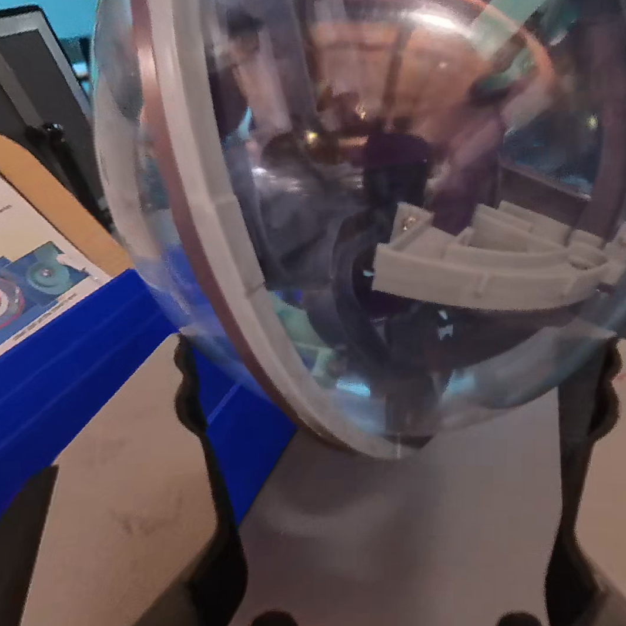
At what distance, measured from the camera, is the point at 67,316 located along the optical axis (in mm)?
455

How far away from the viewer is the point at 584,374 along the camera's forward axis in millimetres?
1302

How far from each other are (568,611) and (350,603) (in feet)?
0.819

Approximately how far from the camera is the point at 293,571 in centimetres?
30.0

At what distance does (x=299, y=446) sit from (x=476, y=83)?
347mm

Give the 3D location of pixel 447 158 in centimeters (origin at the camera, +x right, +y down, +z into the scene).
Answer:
(2.5, -2.7, 8.7)

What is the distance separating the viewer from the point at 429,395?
0.099 m

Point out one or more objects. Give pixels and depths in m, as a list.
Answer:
- maze ball (385, 110): 0.087 m

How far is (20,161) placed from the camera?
539 mm

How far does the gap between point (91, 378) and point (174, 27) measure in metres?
0.442

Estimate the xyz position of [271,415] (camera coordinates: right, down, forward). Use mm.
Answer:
(-28, 80, 363)

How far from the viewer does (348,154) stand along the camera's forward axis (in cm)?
8.7

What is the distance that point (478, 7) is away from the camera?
88mm

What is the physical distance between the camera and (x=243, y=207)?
3.36 inches
